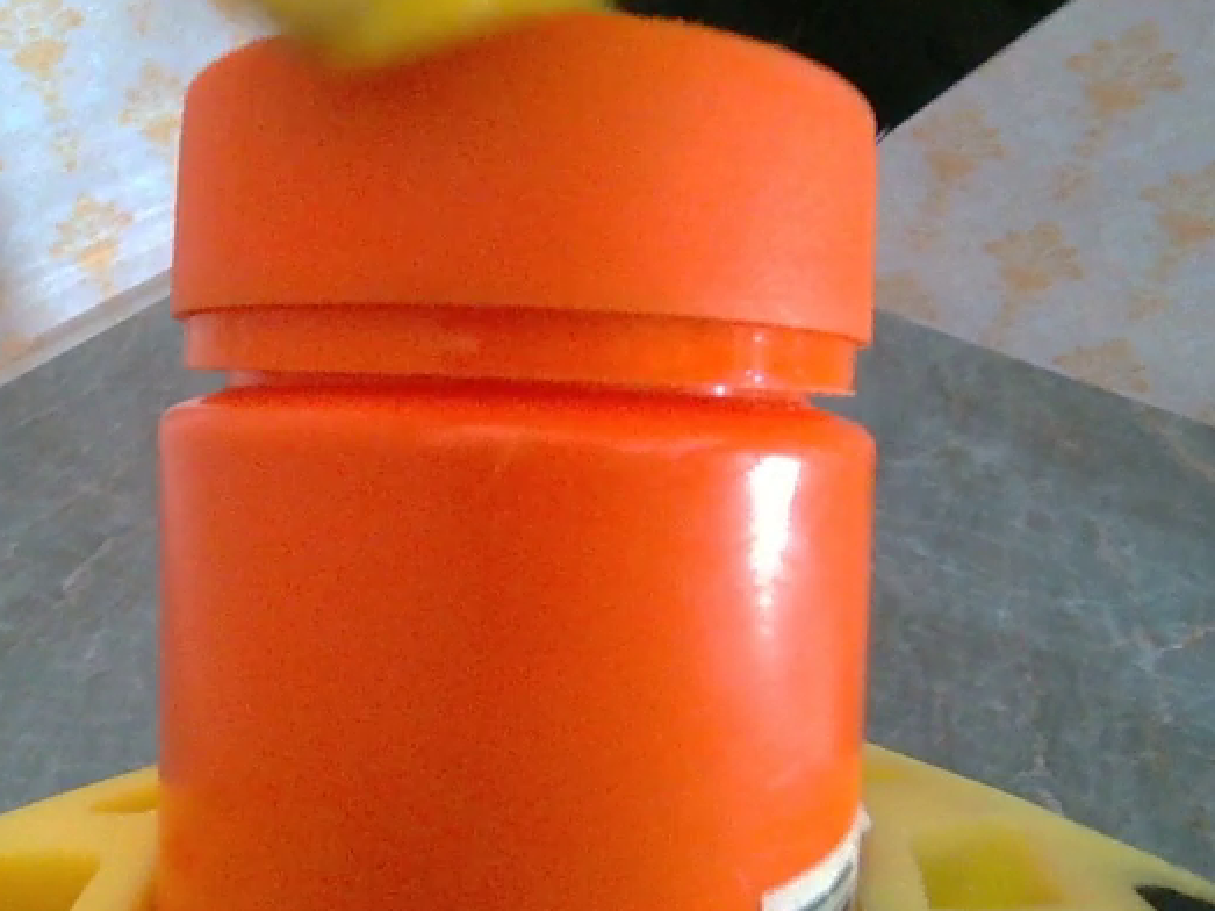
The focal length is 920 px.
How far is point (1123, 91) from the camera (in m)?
0.532
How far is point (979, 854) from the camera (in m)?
0.067
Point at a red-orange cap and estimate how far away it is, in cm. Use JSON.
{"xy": [526, 166], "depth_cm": 5.0}
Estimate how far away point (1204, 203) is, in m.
0.538
